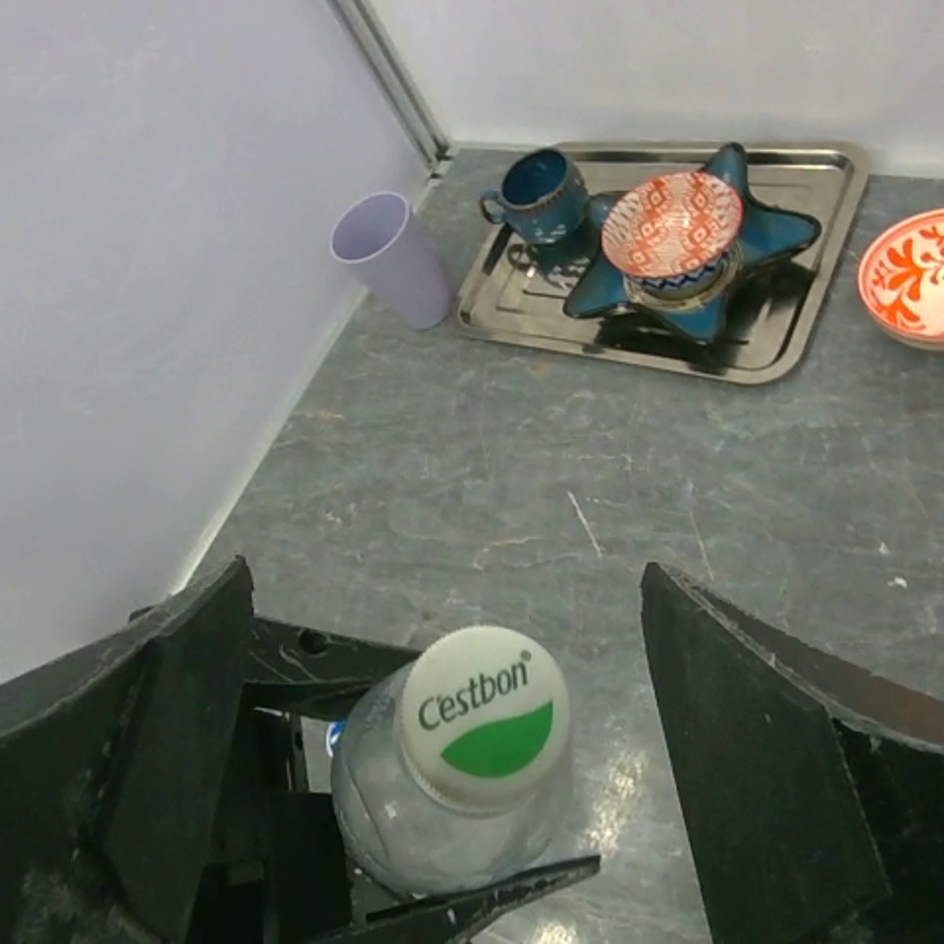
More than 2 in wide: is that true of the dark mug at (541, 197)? yes
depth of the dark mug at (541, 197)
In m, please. 0.744 m
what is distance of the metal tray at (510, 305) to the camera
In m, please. 0.782 m
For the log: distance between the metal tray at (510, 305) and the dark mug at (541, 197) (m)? 0.108 m
